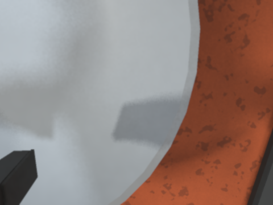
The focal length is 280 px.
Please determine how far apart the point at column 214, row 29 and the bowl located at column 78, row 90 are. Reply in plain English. The real-world distance between the point at column 214, row 29 and the bowl located at column 78, row 90 is approximately 3 inches.
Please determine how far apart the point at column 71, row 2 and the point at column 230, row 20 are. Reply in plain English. The real-world distance between the point at column 71, row 2 and the point at column 230, row 20 is approximately 3 inches.
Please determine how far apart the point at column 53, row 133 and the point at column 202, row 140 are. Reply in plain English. The real-world distance between the point at column 53, row 133 and the point at column 202, row 140 is approximately 3 inches.
